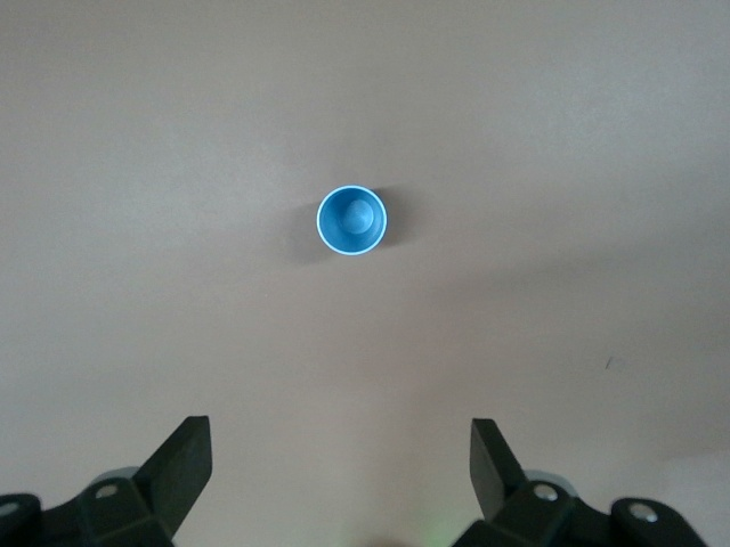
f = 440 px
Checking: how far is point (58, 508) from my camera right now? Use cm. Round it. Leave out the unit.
10
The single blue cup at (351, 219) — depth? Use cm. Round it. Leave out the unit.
58
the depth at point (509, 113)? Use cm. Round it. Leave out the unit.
57
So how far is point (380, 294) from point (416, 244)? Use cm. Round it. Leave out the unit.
9
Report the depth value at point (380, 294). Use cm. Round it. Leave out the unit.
62
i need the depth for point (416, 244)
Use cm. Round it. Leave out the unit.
60
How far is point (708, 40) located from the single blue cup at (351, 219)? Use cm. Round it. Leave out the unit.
50
